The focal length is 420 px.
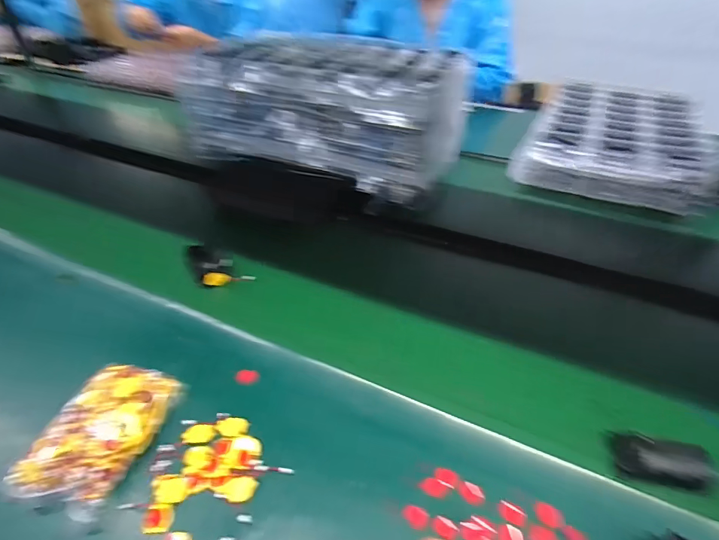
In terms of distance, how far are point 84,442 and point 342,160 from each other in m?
0.544

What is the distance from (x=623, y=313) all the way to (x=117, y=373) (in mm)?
732

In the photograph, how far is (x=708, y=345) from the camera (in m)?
0.638

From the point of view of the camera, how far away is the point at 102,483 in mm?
372

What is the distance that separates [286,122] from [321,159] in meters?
0.089

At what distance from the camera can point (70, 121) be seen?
4.438 feet

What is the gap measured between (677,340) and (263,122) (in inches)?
30.19

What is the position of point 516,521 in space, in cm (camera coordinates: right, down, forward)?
(13.6, 21.9, 37.2)

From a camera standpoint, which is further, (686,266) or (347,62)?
(686,266)

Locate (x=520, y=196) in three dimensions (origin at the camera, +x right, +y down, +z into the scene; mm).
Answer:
(308, -141, 826)

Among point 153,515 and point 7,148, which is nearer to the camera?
point 153,515

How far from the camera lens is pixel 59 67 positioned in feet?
4.311

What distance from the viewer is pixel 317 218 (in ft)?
2.474

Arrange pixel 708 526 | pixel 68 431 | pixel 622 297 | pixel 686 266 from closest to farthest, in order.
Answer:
pixel 708 526, pixel 68 431, pixel 622 297, pixel 686 266

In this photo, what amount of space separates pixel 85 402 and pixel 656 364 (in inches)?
30.74

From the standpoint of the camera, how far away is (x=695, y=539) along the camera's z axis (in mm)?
349

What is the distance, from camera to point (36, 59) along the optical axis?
1266 mm

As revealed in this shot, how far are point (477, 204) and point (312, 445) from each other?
56.4 cm

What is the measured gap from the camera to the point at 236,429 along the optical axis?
16.64 inches

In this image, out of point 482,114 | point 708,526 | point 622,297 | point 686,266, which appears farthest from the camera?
point 482,114

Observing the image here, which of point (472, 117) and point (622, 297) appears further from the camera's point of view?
point (472, 117)

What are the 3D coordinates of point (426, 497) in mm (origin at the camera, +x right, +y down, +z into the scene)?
(60, 208, 387)

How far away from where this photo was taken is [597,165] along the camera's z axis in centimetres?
75.6
